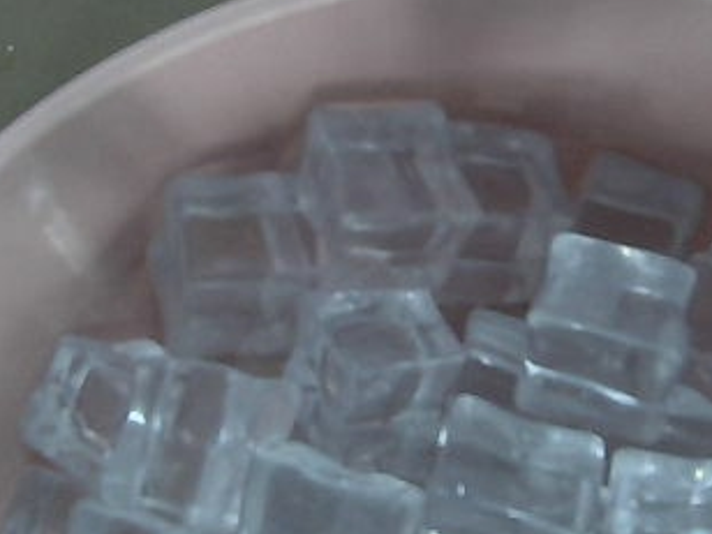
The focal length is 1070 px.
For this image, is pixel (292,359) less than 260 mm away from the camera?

yes

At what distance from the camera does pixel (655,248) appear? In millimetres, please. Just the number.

176

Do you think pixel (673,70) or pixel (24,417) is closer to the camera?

pixel (673,70)

